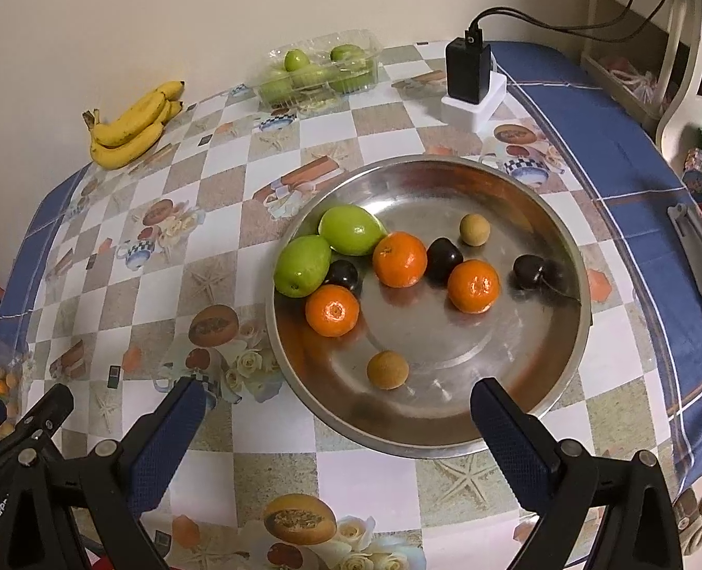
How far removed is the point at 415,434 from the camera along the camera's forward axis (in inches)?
6.99

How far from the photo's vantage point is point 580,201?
0.250 m

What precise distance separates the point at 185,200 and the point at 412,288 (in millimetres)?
294

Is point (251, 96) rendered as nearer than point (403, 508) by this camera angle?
No

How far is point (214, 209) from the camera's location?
329 millimetres

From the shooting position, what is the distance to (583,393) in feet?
0.591

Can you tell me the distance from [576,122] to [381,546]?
49.4cm

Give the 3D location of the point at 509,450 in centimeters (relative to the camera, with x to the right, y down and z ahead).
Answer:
(4.7, 4.8, 7.6)

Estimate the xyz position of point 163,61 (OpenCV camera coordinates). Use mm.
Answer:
(-331, -409, 398)

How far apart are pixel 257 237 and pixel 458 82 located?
0.269 meters

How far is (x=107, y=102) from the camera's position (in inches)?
16.66

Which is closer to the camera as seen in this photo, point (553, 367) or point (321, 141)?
point (553, 367)

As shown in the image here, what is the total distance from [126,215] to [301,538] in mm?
452

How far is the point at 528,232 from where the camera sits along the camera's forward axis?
0.766 feet

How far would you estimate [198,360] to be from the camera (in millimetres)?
249

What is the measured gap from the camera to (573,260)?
19.5 centimetres

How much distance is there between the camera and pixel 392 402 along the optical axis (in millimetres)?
209

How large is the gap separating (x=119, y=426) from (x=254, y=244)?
234mm

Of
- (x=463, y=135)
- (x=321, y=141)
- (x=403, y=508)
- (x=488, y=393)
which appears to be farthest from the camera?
(x=321, y=141)

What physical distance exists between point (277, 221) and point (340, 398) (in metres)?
0.182

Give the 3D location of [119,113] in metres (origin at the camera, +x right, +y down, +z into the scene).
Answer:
(-0.466, -0.355, 0.455)

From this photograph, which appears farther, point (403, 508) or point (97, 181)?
point (97, 181)

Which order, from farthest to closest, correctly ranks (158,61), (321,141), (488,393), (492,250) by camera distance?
(158,61), (321,141), (492,250), (488,393)
